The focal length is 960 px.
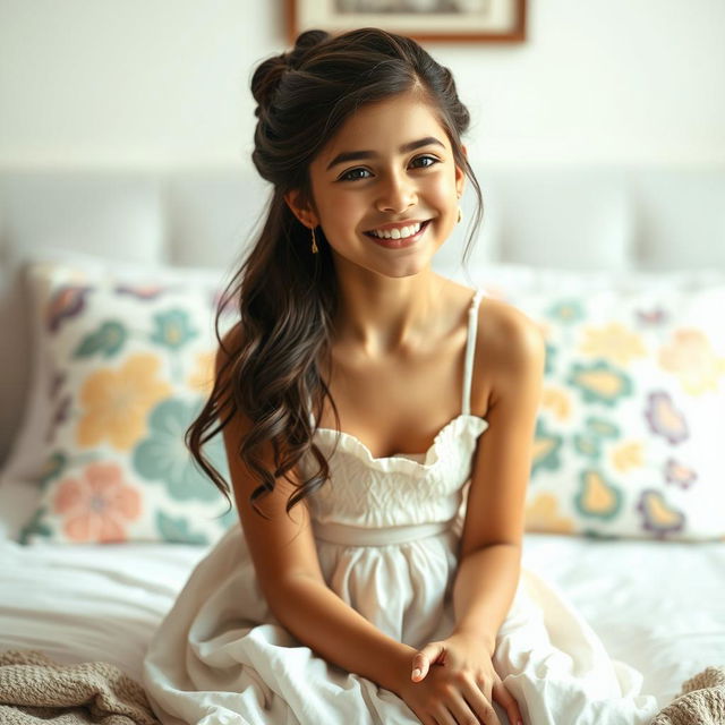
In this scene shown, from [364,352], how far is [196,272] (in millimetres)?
818

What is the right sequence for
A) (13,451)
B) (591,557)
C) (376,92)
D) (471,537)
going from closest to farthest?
(376,92) < (471,537) < (591,557) < (13,451)

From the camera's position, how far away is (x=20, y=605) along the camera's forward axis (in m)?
1.44

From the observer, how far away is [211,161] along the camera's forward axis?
2.27m

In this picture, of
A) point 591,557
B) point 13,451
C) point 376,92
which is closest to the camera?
point 376,92

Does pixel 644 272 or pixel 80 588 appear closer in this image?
pixel 80 588

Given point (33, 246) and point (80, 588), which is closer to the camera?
point (80, 588)

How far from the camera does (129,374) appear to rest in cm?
181

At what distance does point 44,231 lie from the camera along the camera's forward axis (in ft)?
7.03

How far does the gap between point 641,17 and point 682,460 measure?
3.50ft

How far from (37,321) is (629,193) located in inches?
51.5

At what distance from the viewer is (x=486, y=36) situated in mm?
2168

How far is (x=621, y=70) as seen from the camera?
2.21 metres

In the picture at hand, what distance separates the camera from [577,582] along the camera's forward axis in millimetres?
1578

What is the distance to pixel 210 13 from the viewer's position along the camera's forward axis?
2201 mm

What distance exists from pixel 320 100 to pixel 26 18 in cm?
136

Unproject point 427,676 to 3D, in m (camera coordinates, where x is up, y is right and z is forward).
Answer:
(-0.36, 0.08, 1.11)

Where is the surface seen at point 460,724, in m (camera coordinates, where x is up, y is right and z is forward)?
(-0.40, 0.11, 1.06)

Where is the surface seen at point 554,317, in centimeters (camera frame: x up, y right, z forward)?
(9, 37, 185)

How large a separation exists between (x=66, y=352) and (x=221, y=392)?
2.19ft

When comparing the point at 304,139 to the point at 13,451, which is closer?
the point at 304,139

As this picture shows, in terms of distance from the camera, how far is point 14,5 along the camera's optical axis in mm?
2199

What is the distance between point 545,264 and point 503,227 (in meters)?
0.13
